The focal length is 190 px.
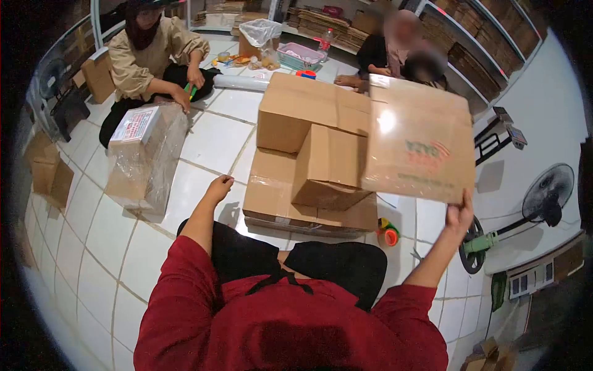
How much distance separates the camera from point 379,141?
1.198 ft

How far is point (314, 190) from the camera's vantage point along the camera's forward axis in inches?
20.08

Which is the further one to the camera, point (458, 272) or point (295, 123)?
point (458, 272)

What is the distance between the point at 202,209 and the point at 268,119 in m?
0.29

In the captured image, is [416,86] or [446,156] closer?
[446,156]

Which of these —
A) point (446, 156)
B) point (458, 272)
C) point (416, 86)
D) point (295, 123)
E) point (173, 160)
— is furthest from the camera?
point (458, 272)

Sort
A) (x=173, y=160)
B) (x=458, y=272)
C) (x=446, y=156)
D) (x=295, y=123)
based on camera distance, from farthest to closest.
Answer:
1. (x=458, y=272)
2. (x=173, y=160)
3. (x=295, y=123)
4. (x=446, y=156)

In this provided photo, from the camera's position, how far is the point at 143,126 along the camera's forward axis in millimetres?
421

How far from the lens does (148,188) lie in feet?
1.50

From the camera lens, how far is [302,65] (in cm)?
110.6

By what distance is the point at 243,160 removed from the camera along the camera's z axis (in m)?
0.77

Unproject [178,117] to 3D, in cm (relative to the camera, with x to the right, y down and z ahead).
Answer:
(-51.5, -28.3, 62.0)

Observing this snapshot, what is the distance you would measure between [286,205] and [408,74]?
1.26m

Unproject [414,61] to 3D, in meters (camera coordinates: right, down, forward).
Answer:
(0.824, -0.923, 1.006)

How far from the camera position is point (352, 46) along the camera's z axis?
1.12 meters

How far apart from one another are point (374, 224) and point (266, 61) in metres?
1.19

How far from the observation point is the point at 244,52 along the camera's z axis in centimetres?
101.0

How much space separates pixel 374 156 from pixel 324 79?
1.06 metres

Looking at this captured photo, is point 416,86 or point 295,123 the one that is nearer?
point 416,86

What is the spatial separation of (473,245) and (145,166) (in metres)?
1.71

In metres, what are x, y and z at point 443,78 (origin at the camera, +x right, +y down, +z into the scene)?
(1.259, -0.970, 1.148)

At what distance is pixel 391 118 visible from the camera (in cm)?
36.5

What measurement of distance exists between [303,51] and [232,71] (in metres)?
0.54
